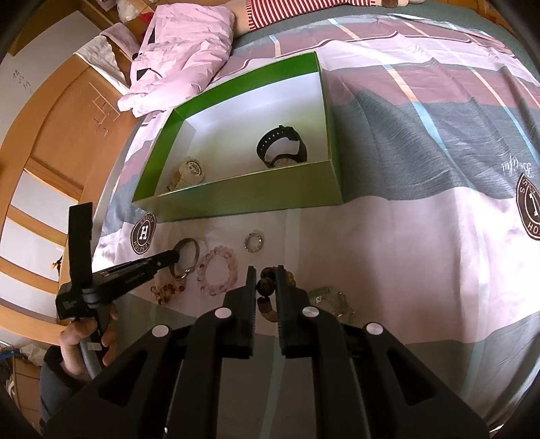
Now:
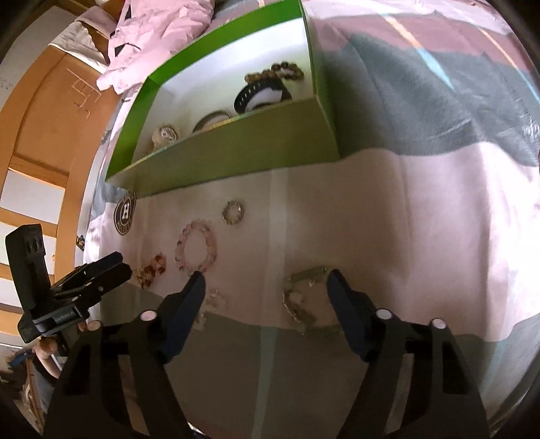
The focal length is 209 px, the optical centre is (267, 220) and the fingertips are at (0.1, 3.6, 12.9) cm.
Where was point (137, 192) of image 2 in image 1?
[157, 216]
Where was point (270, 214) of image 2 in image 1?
[285, 246]
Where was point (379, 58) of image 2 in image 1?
[379, 116]
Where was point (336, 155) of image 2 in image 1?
[340, 201]
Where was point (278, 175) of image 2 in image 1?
[293, 214]
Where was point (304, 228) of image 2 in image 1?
[313, 258]
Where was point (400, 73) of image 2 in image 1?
[395, 130]
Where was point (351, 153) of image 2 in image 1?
[352, 199]
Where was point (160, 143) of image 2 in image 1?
[187, 176]
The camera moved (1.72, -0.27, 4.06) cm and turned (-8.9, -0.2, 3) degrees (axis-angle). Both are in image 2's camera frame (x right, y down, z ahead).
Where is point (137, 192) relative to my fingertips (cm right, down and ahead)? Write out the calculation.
In image 1: (157, 216)
Lens distortion: too large to triangulate
Estimated depth ≈ 25.7 cm
Right of the camera ≈ -18.8 cm
Down from the camera ≈ -4.0 cm
Offset = (right, down, depth) − fingertips = (-18.8, -4.0, 25.7) − (0.1, 3.6, 12.9) = (-18.9, -7.6, 12.8) cm
Between the fingers? no
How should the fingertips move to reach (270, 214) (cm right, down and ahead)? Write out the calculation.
In image 1: (285, 246)
Lens distortion: small
Corrected for the turn = (285, 246) rotated by (8.9, 0.2, -3) degrees = (286, 212)
Parallax in x = 286 − 270 = 16 px
Pixels from centre = 286 − 267 = 19 px
Depth = (focal length × move right − pixels from centre × move ahead) ÷ parallax = (209 × 1.72 − 19 × 4.06) ÷ 16 = (359.48 − 77.14) ÷ 16 = 282.34 ÷ 16 = 17.6 cm
Right of the camera = (x − centre x) × depth ÷ focal length = (270 − 267) × 17.6 ÷ 209 = 0.3 cm
Down from the camera = (y − centre y) × depth ÷ focal length = (214 − 220) × 17.6 ÷ 209 = -0.5 cm
Offset = (right, down, depth) − fingertips = (0.3, -0.5, 17.6) − (0.1, 3.6, 12.9) = (0.2, -4.1, 4.7) cm
Between the fingers? no
